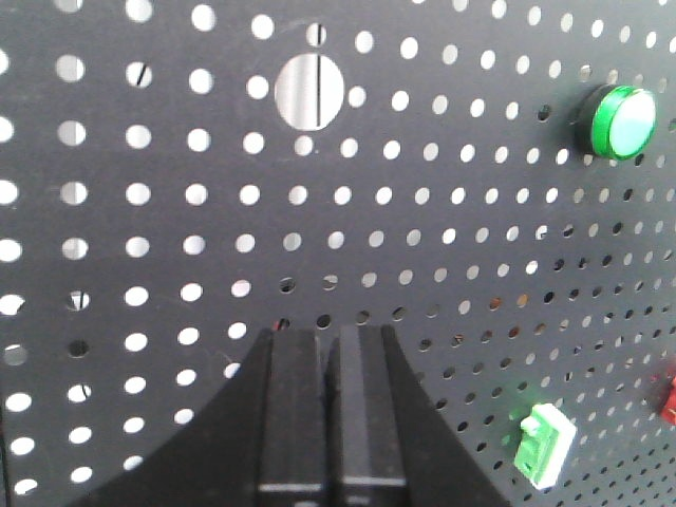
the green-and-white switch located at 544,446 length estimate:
39 millimeters.
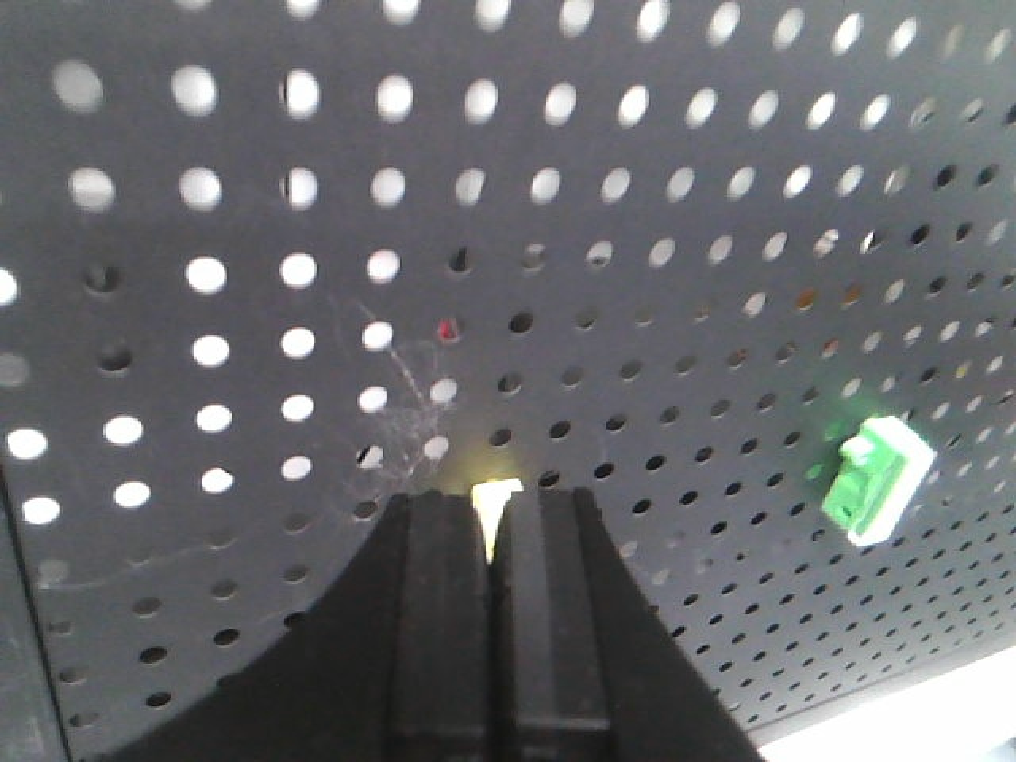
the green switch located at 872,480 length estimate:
39 millimeters.
